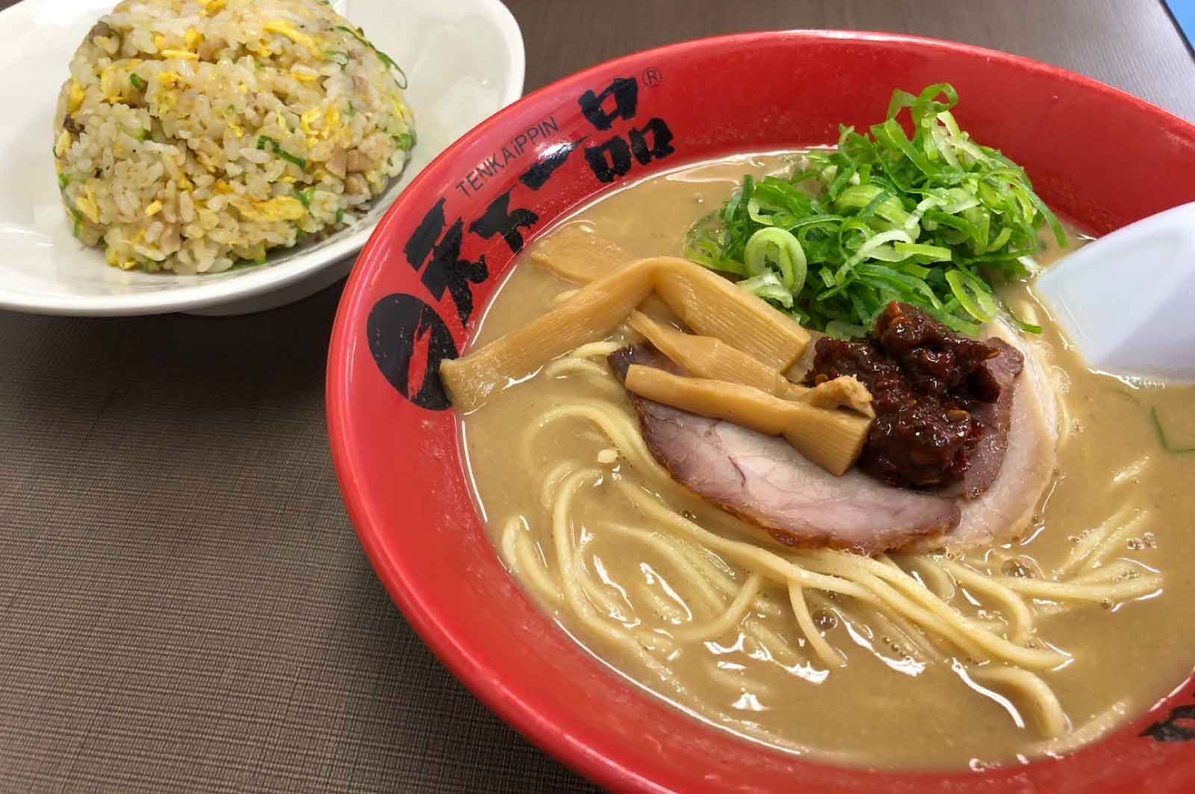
Q: Give me the longest visible dimension of the shredded green onion topping at <882, 226>. Give it in cm.
A: Approximately 7.7 cm.
Q: need distance the chashu pork slice at <780, 481> to the bamboo shoot strip at <612, 311>
Give it in cm.
A: 5.1 cm
Q: Along the viewing direction, how far away is the chashu pork slice at <780, 481> (cm)?
A: 16.3 cm.
Q: Work out how far the bamboo shoot strip at <612, 311> is from the camera's viewpoint. Give it in cm.
A: Somewhere near 18.8 cm.
